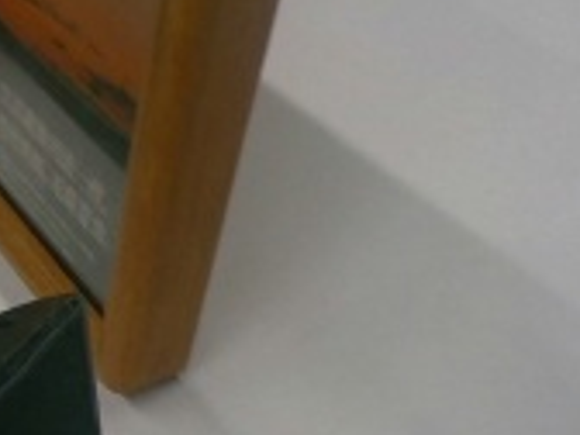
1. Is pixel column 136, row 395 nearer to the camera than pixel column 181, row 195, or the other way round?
pixel column 181, row 195
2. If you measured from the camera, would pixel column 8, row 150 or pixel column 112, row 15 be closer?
pixel column 112, row 15
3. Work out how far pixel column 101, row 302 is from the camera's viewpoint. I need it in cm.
19.0
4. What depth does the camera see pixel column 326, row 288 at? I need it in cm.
21.7
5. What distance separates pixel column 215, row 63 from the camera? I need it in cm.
15.4
